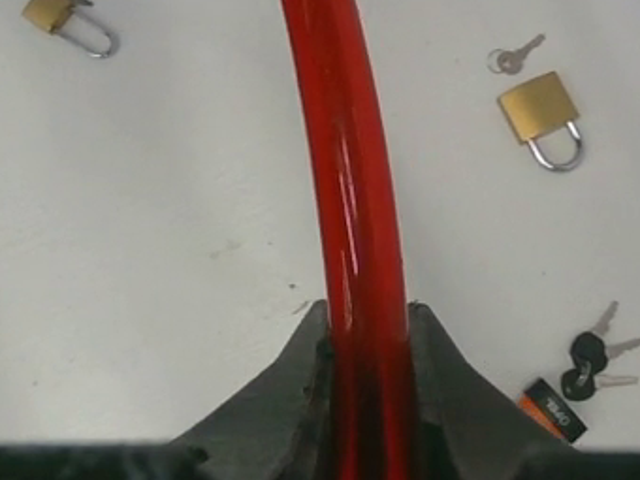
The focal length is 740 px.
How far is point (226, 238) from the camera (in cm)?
52.9
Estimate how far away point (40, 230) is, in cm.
53.0
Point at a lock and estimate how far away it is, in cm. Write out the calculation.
Location: (541, 110)
Endpoints: (527, 84), (570, 170)
Apparent span = sqrt((570 - 527)**2 + (170 - 84)**2) = 96 px
Physical span ~ 7.0 cm
Depth = focal length * physical span / apparent span = 740 * 7.0 / 96 = 54.0 cm
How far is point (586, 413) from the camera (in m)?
0.505
